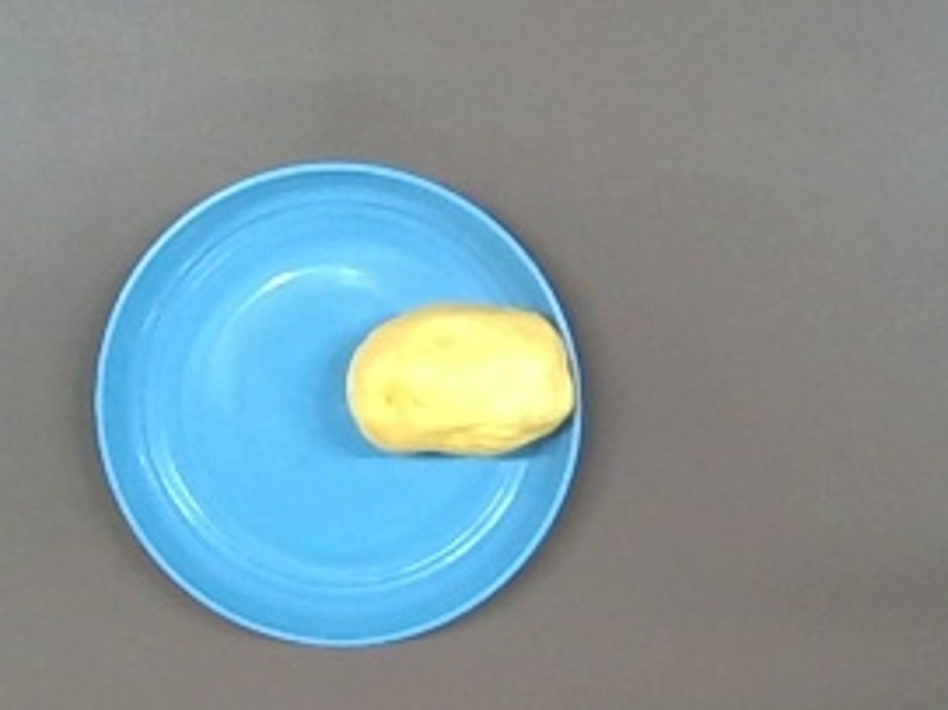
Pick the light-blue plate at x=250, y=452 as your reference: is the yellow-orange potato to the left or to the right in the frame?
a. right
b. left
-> a
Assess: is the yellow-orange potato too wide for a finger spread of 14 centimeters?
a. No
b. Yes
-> a
